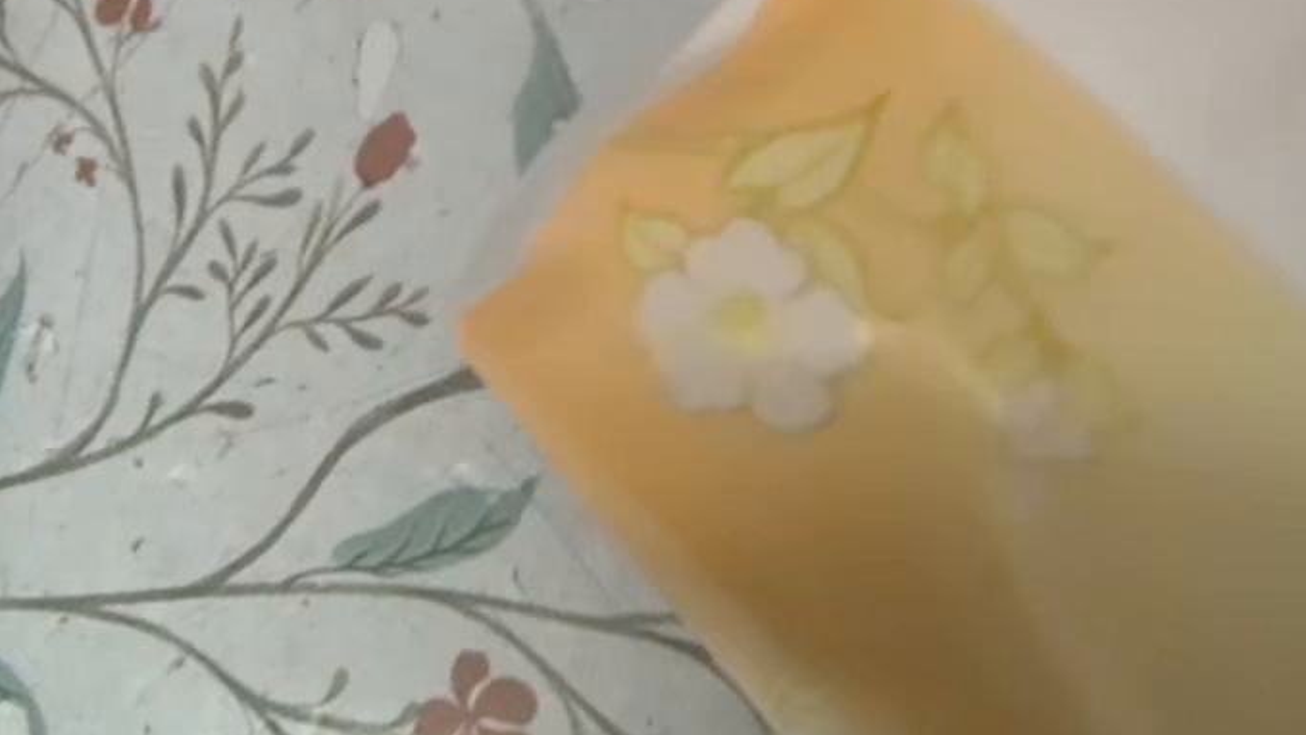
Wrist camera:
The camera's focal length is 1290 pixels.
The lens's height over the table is 14.7cm.
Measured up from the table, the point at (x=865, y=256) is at 5.8cm.
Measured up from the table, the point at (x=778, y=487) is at 5.4cm.
